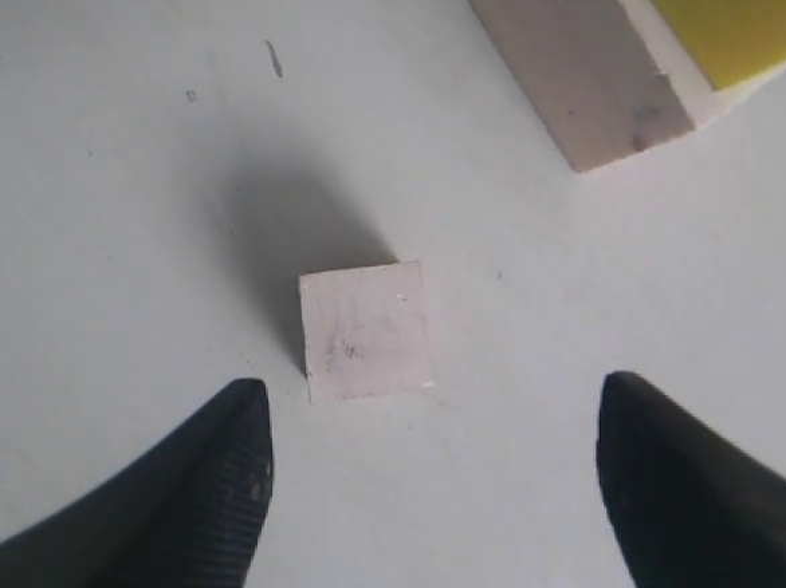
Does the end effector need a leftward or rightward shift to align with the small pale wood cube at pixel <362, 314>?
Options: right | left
left

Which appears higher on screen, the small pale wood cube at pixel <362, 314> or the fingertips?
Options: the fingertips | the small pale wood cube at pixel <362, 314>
the small pale wood cube at pixel <362, 314>

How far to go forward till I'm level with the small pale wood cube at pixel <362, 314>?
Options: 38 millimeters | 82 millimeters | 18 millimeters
82 millimeters

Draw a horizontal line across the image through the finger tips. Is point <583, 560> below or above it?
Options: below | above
below

